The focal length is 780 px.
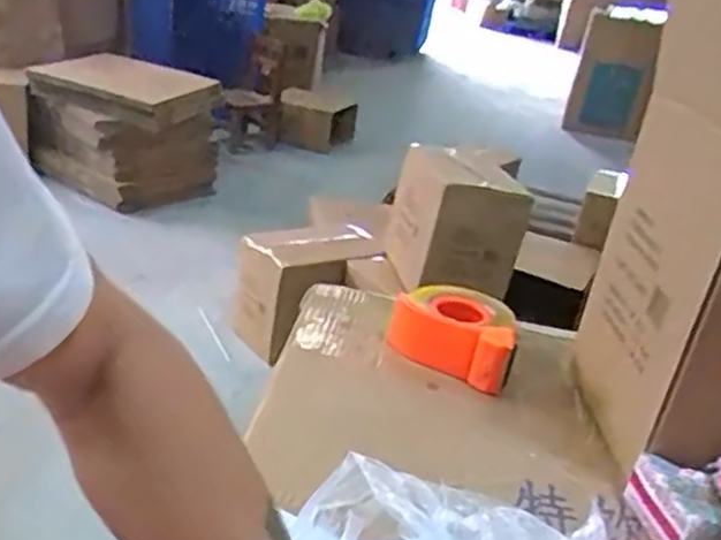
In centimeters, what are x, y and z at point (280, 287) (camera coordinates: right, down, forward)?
(-21.8, 4.9, 205.9)

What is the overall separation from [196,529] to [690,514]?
422 mm

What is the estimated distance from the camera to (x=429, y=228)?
204.2 cm

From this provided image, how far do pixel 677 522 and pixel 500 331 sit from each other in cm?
26.5

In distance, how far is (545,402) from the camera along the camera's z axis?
811mm

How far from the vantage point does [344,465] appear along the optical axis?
59.7 centimetres

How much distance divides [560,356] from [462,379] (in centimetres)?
17.2

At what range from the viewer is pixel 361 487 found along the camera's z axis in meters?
0.58

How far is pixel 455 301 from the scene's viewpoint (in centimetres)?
89.3

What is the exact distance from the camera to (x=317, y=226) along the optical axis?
2410 millimetres

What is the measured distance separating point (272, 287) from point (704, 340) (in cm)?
141.5

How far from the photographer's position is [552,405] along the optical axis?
0.81m

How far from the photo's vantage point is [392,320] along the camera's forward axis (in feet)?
2.90

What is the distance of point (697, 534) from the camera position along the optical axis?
607 millimetres

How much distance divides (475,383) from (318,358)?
0.548 feet

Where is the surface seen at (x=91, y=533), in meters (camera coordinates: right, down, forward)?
(-0.519, 0.509, 1.423)

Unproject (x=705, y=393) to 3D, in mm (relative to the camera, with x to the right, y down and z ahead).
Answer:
(312, 115, 739)
